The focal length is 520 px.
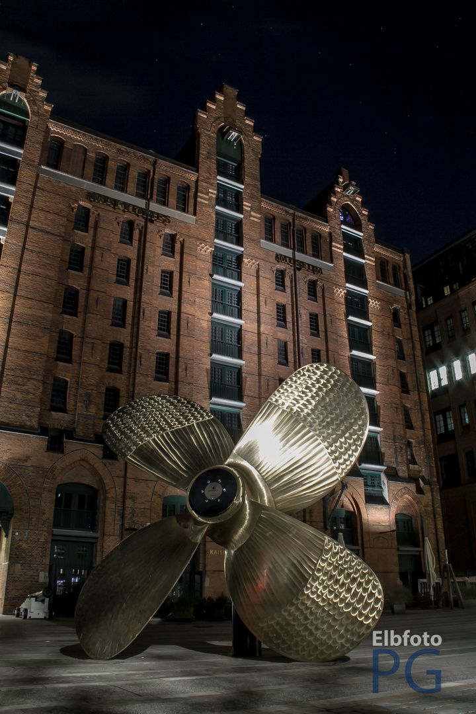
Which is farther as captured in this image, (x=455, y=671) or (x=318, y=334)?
(x=318, y=334)

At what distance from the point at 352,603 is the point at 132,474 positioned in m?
18.2

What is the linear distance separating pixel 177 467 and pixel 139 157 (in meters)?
25.3

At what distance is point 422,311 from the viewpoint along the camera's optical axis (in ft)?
140

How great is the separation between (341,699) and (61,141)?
28458 millimetres

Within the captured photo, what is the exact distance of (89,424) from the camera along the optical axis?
22.9 m

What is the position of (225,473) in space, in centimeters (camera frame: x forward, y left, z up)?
(677, 17, -151)

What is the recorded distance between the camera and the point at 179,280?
27.9 meters

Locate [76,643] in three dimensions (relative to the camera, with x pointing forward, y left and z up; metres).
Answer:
(9.87, 3.05, -5.40)

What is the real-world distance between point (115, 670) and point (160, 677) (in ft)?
2.67

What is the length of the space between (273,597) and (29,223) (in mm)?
22819

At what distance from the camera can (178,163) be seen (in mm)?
30297

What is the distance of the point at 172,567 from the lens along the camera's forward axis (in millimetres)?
7043

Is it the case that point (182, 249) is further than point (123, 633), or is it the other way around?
point (182, 249)

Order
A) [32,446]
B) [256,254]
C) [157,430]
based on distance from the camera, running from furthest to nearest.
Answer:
1. [256,254]
2. [32,446]
3. [157,430]

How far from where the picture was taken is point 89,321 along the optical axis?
2456 centimetres

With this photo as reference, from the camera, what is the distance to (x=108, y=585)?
6.90m

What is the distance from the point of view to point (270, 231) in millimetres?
32938

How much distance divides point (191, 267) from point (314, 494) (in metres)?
22.6

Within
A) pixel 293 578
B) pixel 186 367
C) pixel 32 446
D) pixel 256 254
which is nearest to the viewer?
pixel 293 578

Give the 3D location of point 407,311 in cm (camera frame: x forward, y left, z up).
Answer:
(3672, -1189, 322)

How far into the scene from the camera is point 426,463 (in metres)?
32.5
